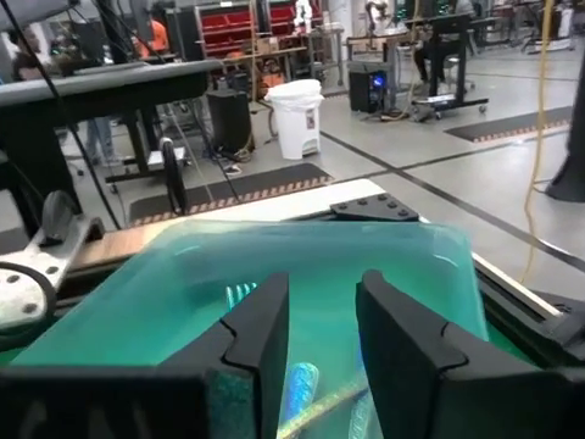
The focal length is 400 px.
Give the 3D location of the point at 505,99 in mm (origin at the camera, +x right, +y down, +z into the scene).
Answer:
(2109, -1192, 3975)

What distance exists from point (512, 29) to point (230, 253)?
6224 mm

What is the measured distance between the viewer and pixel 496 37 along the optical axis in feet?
17.243

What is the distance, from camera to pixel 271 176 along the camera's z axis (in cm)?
295.0

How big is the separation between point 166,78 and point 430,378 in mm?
791

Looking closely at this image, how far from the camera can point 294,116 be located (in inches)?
123.26

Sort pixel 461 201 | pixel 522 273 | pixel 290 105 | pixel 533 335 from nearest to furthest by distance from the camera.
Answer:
pixel 533 335 → pixel 522 273 → pixel 461 201 → pixel 290 105

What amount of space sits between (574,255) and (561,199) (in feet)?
1.985

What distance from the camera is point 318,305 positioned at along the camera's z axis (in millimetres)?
272

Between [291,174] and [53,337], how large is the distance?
278.7 cm

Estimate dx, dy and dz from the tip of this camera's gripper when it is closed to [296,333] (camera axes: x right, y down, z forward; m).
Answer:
(-0.006, 0.053, 0.144)

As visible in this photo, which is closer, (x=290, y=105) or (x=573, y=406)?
(x=573, y=406)

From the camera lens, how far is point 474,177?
2.575 meters

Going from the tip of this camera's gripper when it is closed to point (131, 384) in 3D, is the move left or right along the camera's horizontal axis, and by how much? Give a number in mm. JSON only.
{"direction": "left", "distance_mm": 23}

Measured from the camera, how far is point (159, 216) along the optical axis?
251.9cm

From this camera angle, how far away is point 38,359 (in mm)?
166

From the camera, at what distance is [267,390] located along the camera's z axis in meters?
0.070

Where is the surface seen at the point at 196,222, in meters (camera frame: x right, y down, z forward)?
(-0.066, 0.002, 0.271)

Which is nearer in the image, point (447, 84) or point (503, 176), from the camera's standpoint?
point (503, 176)

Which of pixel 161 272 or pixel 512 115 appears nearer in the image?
pixel 161 272

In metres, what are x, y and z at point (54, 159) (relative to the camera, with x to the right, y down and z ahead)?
(-0.408, -0.103, 0.667)

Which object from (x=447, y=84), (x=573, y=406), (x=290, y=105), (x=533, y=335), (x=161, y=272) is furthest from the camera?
(x=447, y=84)

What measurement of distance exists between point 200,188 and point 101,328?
108.13 inches

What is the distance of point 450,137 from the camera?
130.59 inches

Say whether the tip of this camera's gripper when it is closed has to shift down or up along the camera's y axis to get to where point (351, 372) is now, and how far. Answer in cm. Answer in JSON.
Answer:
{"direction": "down", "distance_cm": 6.7}

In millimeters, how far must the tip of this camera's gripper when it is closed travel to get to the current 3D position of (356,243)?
143

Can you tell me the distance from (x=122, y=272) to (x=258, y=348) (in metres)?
0.176
